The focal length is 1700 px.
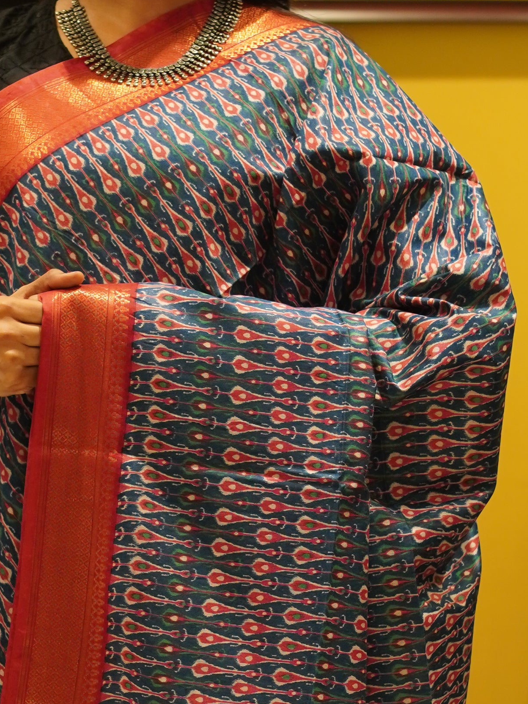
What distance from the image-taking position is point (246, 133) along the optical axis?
1399 millimetres

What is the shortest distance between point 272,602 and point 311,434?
0.44 feet

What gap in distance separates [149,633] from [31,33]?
0.55m

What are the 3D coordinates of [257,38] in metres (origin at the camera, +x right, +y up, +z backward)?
(-0.01, 0.27, -1.48)

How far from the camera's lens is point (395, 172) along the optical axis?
140cm

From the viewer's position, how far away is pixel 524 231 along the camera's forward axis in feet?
9.44

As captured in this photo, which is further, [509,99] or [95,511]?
[509,99]

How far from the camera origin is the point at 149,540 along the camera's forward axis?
51.8 inches

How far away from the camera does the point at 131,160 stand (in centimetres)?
137

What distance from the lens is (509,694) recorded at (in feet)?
9.55

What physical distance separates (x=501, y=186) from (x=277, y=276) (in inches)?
59.7

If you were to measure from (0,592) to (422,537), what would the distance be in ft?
1.13

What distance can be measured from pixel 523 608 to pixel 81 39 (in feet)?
5.61

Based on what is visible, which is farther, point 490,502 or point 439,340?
point 490,502

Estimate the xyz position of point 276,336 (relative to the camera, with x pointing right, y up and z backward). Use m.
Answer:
(0.01, 0.01, -1.33)

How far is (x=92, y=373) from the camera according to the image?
4.34 ft

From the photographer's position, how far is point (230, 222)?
1.39 m

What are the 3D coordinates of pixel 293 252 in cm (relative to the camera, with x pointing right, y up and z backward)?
(2, 8, -142)

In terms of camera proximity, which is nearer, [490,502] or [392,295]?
[392,295]

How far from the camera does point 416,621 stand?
134 cm

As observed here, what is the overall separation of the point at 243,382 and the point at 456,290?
190 millimetres
